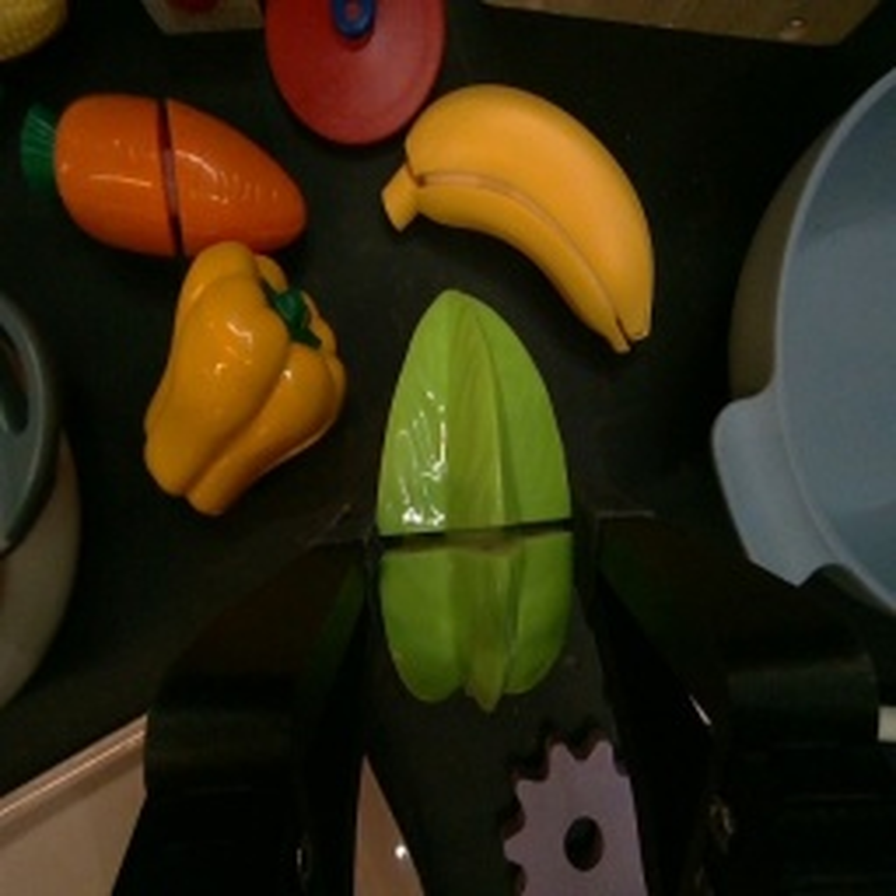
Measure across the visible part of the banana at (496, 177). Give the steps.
True span ≈ 8.3 cm
Edge pixels: (410, 130), (651, 264)
Span in pixels = √((651 − 410)² + (264 − 130)²) = 276 px
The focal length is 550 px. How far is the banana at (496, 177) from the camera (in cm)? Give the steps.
Depth = focal length × true span / span in pixels = 550 × 8.3 / 276 = 16.5 cm
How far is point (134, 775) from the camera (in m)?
0.17
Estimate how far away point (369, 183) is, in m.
0.19
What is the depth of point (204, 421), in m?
0.15
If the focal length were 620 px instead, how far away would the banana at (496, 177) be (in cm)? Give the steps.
Depth = focal length × true span / span in pixels = 620 × 8.3 / 276 = 18.6 cm
